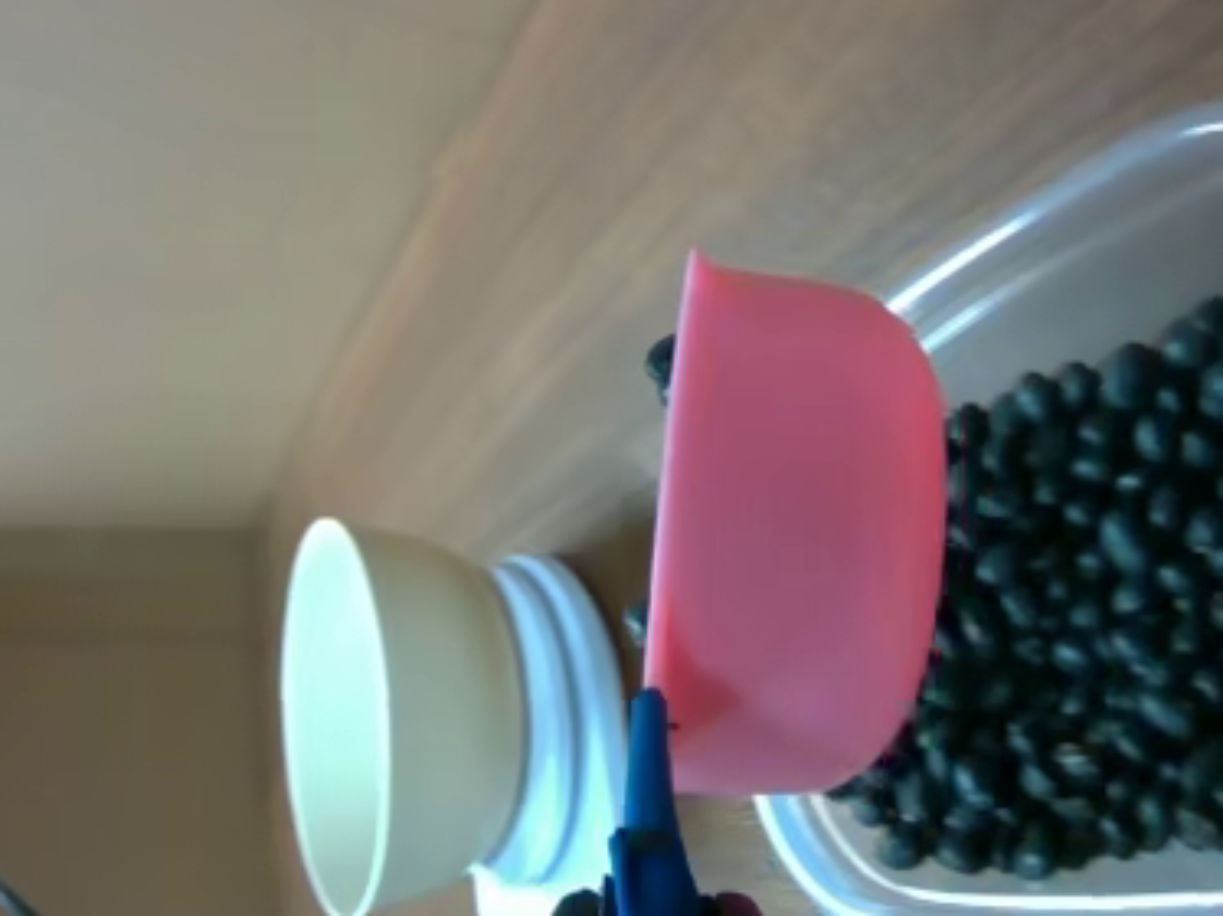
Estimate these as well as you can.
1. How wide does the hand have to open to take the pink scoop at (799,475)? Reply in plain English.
The pink scoop at (799,475) is roughly 3.7 cm across.
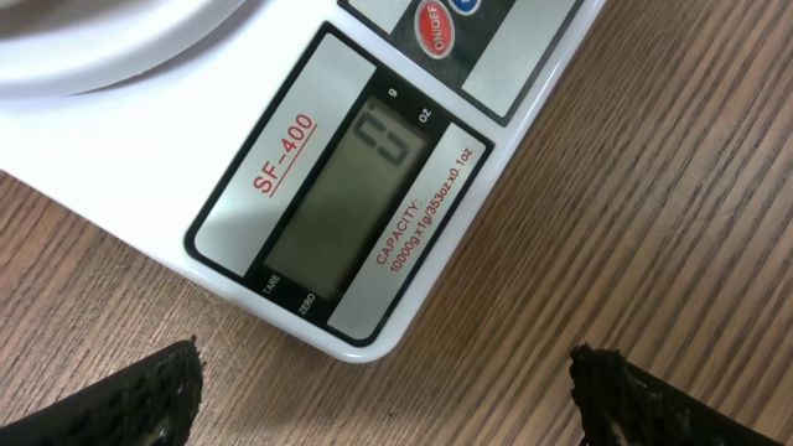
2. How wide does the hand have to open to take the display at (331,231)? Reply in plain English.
The display at (331,231) is roughly 2.1 cm across.
